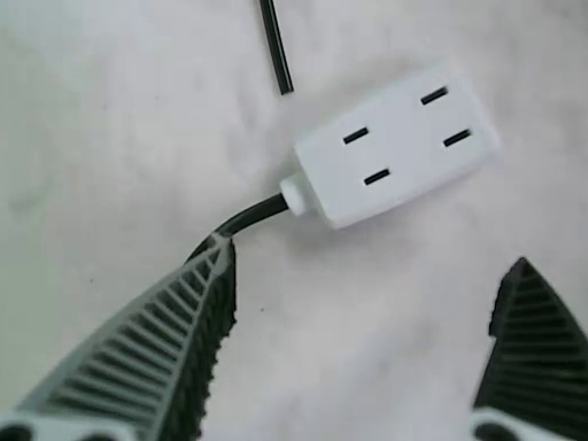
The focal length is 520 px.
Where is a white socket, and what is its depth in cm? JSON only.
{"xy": [391, 148], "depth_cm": 13.0}
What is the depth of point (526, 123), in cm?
14.0
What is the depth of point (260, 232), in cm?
15.3
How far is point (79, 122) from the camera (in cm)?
16.6
